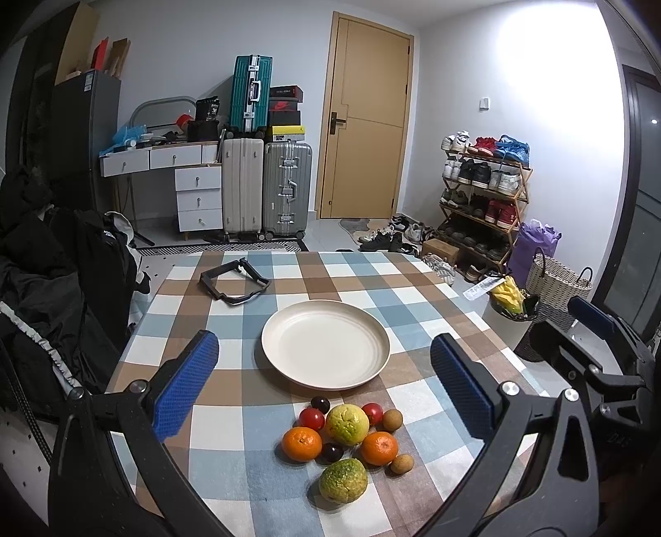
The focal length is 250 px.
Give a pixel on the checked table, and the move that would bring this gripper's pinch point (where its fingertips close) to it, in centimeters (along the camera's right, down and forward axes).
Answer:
[417,314], offset (19.3, 8.0, 36.0)

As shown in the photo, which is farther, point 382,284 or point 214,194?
point 214,194

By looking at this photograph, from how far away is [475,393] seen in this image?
0.07 m

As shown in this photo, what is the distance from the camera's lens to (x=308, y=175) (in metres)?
1.81

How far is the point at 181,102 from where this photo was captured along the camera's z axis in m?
1.61

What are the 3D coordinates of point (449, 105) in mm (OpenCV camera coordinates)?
(1175, -1430, 1854)

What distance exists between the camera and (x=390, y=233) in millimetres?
2156

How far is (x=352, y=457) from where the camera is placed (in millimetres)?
220

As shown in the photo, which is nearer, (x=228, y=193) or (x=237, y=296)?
(x=237, y=296)

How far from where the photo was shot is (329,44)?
5.825 ft

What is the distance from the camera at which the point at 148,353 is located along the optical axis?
309 mm

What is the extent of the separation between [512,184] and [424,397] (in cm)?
149.5

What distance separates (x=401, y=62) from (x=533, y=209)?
2.02m

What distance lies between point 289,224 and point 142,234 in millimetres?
1334

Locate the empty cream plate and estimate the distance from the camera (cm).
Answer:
(326, 345), 39.0 cm

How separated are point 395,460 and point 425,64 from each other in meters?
3.09

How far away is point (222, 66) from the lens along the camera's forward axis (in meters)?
1.62

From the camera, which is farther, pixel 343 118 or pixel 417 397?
pixel 343 118

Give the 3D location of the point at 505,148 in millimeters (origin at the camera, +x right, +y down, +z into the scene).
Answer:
(1177, -716, 1219)
